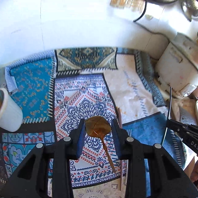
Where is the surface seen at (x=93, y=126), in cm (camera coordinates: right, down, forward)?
(-0.7, 3.2, 10.8)

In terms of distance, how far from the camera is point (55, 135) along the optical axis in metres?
0.198

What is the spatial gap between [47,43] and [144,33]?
15.25 inches

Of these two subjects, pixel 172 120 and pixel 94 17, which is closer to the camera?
pixel 172 120

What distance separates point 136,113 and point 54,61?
347mm

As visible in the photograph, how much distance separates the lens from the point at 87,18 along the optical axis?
0.218 meters

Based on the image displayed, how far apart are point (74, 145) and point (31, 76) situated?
32.5 centimetres

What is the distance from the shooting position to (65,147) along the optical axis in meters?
0.066

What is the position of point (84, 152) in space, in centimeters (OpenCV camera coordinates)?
(-3.2, 12.4, 19.1)

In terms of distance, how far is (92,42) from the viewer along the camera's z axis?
30.5 cm

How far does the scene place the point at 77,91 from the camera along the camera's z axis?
0.274m

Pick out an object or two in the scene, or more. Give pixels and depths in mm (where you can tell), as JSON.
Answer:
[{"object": "gold spoon", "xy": [98, 127], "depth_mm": 107}, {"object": "white cup", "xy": [5, 109]}, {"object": "patchwork cloth", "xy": [35, 91], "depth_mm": 246}, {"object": "white appliance", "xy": [185, 68]}]

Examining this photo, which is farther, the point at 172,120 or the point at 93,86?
the point at 93,86

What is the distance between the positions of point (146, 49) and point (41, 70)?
47.4cm

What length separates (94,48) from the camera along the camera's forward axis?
1.041 ft

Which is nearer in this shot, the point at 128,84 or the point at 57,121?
the point at 57,121

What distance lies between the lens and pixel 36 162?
4.4cm

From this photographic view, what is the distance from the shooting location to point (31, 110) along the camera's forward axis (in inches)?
8.45
